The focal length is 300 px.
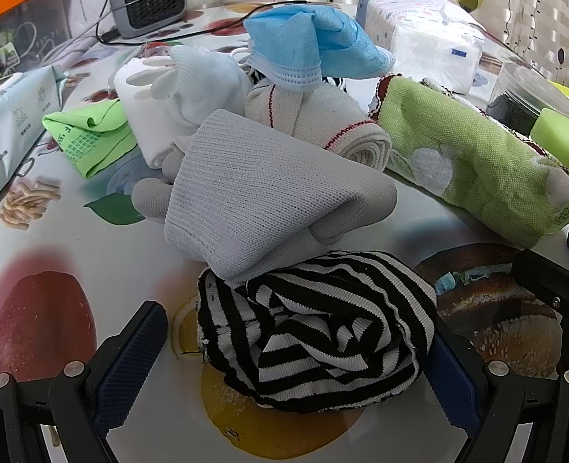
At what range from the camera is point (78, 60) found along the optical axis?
0.305 m

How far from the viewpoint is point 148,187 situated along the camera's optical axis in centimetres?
10.3

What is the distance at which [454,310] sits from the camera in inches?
4.49

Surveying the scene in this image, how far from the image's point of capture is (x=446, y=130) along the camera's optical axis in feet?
0.365

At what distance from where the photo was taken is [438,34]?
0.178m

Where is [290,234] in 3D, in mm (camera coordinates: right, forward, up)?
(2, 83, -1)

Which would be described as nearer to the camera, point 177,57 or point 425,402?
point 425,402

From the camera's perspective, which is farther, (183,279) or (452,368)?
(183,279)

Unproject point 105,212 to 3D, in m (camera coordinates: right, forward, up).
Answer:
(-0.099, 0.146, 0.010)

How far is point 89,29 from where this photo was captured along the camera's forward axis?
13.22 inches

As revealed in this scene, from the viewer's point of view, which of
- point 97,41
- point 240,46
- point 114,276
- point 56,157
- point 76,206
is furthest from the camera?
point 97,41

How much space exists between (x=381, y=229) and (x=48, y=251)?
0.587 ft

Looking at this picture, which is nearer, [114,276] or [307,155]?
[307,155]

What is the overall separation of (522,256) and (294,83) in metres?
0.134

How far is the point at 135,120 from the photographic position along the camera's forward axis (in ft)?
0.531

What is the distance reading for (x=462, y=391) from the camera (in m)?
0.065

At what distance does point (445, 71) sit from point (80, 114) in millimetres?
295

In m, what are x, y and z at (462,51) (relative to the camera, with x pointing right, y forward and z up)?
(0.149, 0.185, 0.148)

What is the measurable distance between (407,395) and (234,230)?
8.8 centimetres

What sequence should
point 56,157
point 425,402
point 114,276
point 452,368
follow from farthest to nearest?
1. point 56,157
2. point 114,276
3. point 425,402
4. point 452,368

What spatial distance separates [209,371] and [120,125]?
0.556 feet

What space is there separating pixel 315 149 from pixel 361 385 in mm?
77

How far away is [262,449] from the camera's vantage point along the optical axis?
0.282 feet
